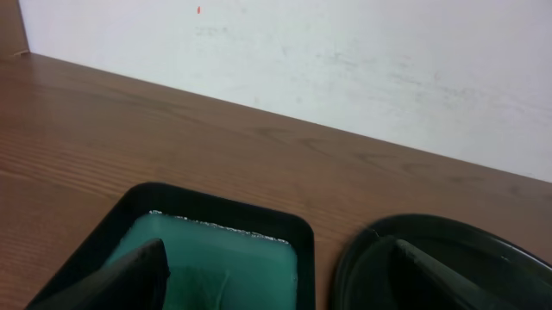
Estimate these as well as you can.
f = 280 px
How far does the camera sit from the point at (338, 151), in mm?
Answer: 540 millimetres
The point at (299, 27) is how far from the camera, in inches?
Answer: 20.7 inches
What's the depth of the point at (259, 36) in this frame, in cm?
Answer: 54.1 centimetres
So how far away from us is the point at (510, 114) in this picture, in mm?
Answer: 567 millimetres
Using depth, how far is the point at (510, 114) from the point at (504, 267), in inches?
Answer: 14.2 inches
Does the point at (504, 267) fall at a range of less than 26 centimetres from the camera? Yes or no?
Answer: no
